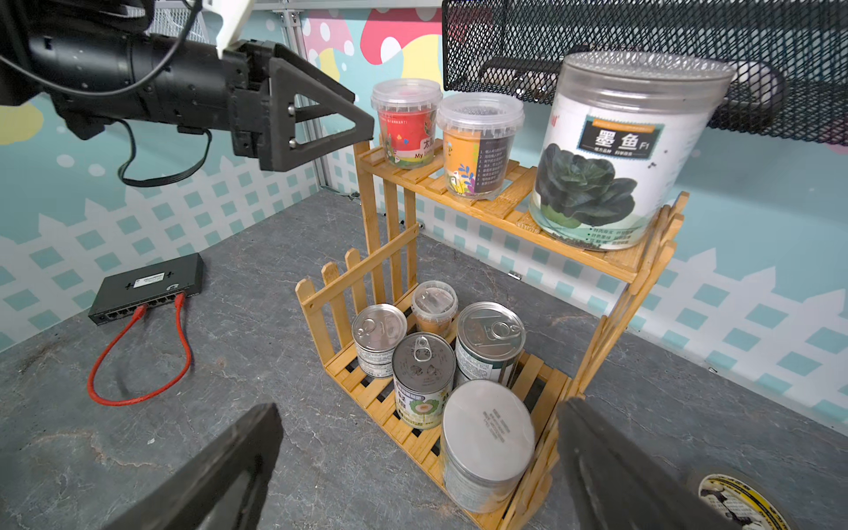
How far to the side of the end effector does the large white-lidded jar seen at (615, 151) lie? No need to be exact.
11cm to the right.
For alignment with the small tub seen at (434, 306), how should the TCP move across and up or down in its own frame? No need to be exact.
2cm to the right; 17cm down.
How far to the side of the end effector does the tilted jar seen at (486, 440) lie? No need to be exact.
6cm to the right.
